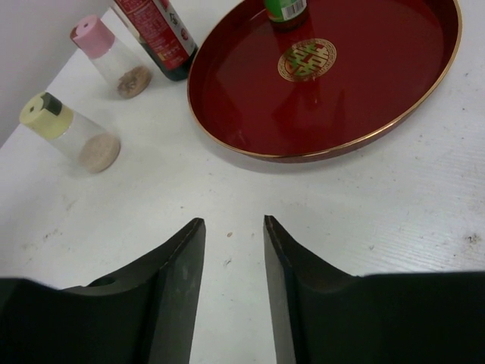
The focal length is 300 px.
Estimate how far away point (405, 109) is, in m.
0.275
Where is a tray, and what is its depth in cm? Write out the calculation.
Position in the image: (326, 83)
Edge pixels: (187, 81), (441, 81)
Size in pixels = 441 - 187 = 254 px
Real size ≈ 28.0 cm
Distance = focal length · real size / size in pixels = 300 · 28.0 / 254 = 33.1 cm
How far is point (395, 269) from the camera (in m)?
0.229
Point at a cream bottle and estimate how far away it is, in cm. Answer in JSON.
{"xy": [68, 133], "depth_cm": 35.9}
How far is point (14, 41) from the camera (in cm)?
59.5
